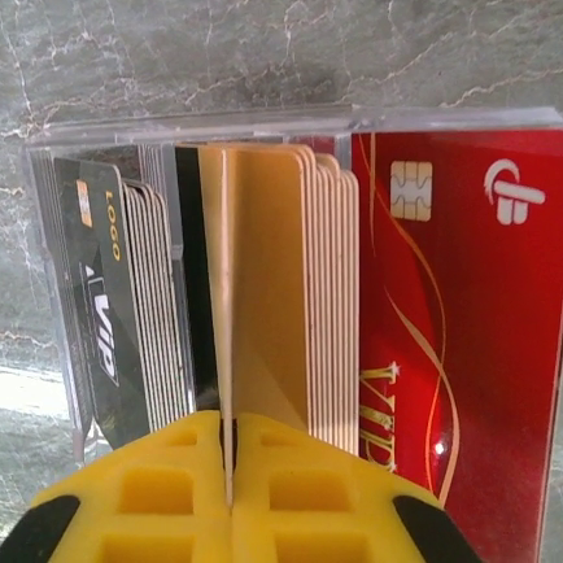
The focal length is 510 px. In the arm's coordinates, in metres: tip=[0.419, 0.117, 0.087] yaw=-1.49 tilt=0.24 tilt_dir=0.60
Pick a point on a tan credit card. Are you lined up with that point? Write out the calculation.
Tan credit card: pixel (269, 265)
Spot straight below the gripper: (242, 403)
Error right in the image ≈ 0.004 m
Error up in the image ≈ 0.031 m
Image right, in the arm's axes = (cos(yaw), sin(yaw)) = (cos(-1.49), sin(-1.49)) = (0.081, -0.997)
Image up, in the arm's axes = (-sin(yaw), cos(yaw)) = (0.997, 0.081)
Move = error right * image right + error up * image up = 0.004 * (0.081, -0.997) + 0.031 * (0.997, 0.081) = (0.031, -0.001) m
New position = tip + move = (0.419, 0.117) + (0.031, -0.001) = (0.450, 0.116) m
Length of the move = sqrt(0.031^2 + (-0.001)^2) = 0.031 m
Lined up (within 0.02 m)? 0.031 >= 0.02, so no
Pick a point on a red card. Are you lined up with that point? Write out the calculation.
Red card: pixel (462, 291)
Spot straight below the gripper: (242, 403)
Error right in the image ≈ 0.039 m
Error up in the image ≈ 0.028 m
Image right, in the arm's axes = (cos(yaw), sin(yaw)) = (cos(-1.49), sin(-1.49)) = (0.081, -0.997)
Image up, in the arm's axes = (-sin(yaw), cos(yaw)) = (0.997, 0.081)
Move = error right * image right + error up * image up = 0.039 * (0.081, -0.997) + 0.028 * (0.997, 0.081) = (0.031, -0.037) m
New position = tip + move = (0.419, 0.117) + (0.031, -0.037) = (0.450, 0.080) m
Length of the move = sqrt(0.031^2 + (-0.037)^2) = 0.048 m
Lined up (within 0.02 m)? 0.048 >= 0.02, so no
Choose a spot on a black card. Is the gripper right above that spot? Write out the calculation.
Black card: pixel (101, 291)
Spot straight below the gripper: (242, 403)
Error right in the image ≈ -0.036 m
Error up in the image ≈ 0.018 m
Image right, in the arm's axes = (cos(yaw), sin(yaw)) = (cos(-1.49), sin(-1.49)) = (0.081, -0.997)
Image up, in the arm's axes = (-sin(yaw), cos(yaw)) = (0.997, 0.081)
Move = error right * image right + error up * image up = -0.036 * (0.081, -0.997) + 0.018 * (0.997, 0.081) = (0.015, 0.037) m
New position = tip + move = (0.419, 0.117) + (0.015, 0.037) = (0.434, 0.154) m
Length of the move = sqrt(0.015^2 + 0.037^2) = 0.040 m
Lined up (within 0.02 m)? 0.040 >= 0.02, so no
